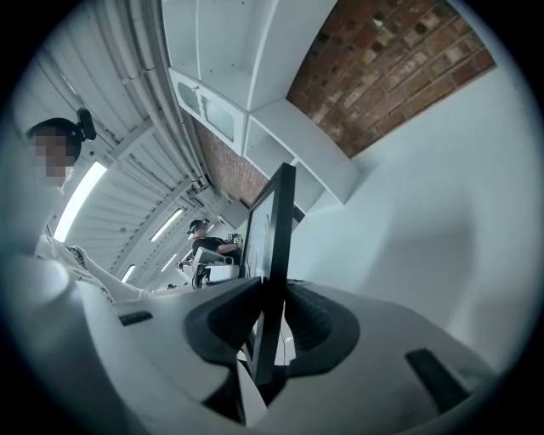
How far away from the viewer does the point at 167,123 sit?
114 centimeters
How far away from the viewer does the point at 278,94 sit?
42 centimeters
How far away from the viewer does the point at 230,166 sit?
175 centimeters
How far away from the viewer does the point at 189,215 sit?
421 centimeters
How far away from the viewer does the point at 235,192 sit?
260 centimeters
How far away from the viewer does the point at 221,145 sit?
141 centimeters
